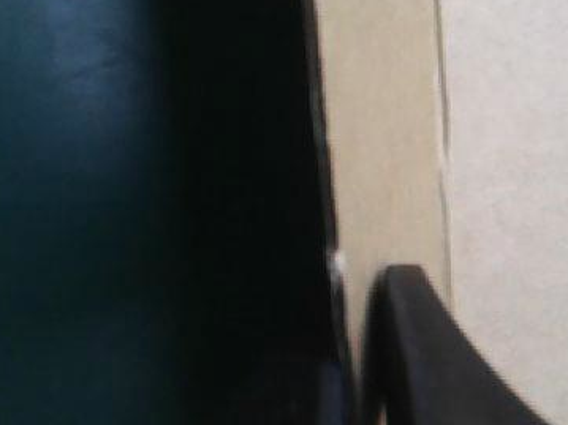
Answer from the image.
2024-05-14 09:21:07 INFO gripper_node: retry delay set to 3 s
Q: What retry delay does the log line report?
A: 3 s
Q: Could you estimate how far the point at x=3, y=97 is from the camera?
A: 14.8 centimeters
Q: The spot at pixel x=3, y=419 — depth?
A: 16.2 centimeters
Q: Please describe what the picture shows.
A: The picture is a blurry close-up of a tan vertical strip between a very dark, bluish-green area on the left and a pale, speckled surface on the right, with a dark gripper finger at the lower edge.
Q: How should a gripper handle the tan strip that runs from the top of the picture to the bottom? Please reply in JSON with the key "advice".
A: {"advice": "Approach slowly, close gently on the strip, and avoid scraping along its edges."}
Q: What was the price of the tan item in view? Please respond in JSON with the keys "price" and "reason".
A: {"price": null, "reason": "The price cannot be determined from the photo."}
